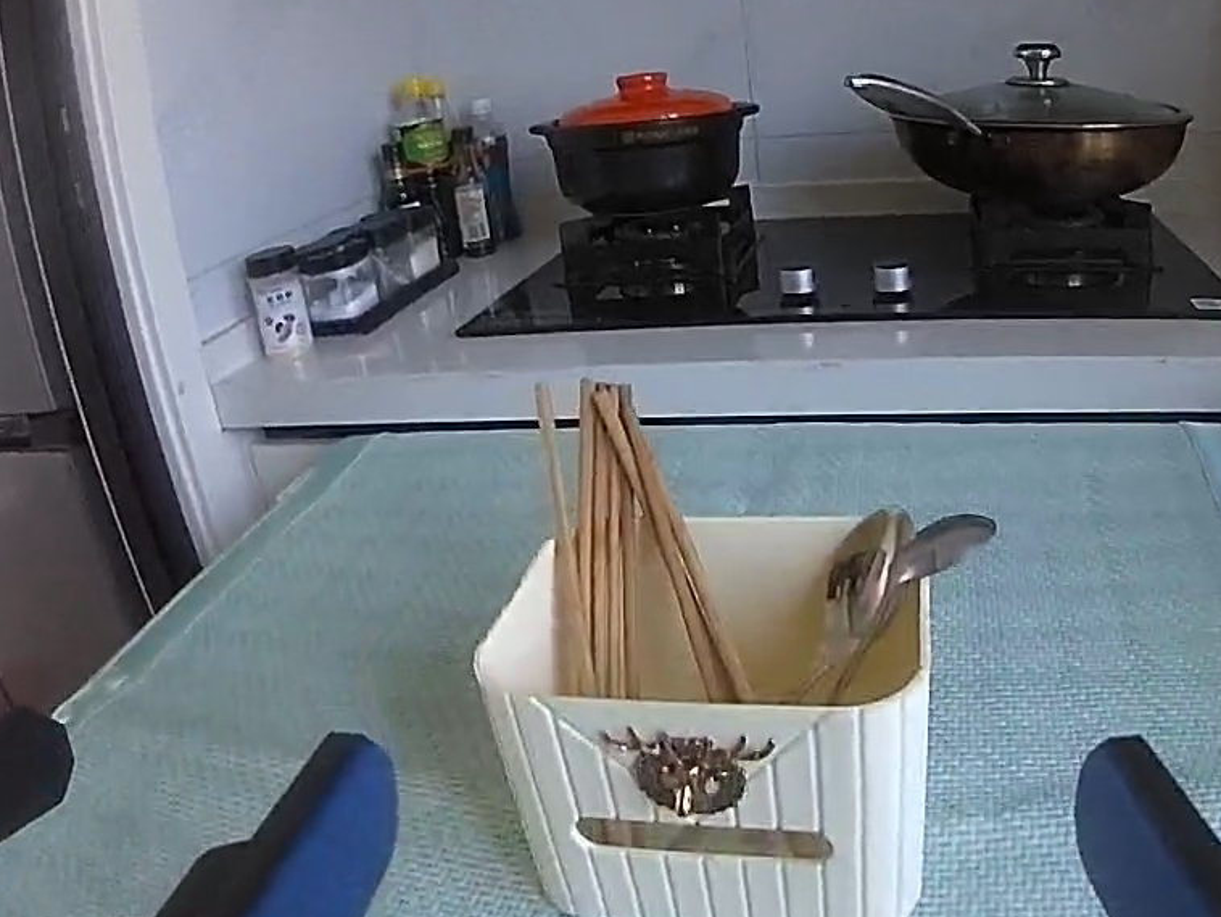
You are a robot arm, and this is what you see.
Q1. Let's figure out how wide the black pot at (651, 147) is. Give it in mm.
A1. Around 197 mm.

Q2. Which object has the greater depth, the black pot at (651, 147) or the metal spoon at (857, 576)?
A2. The black pot.

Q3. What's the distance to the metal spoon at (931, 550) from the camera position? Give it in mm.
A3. Around 376 mm.

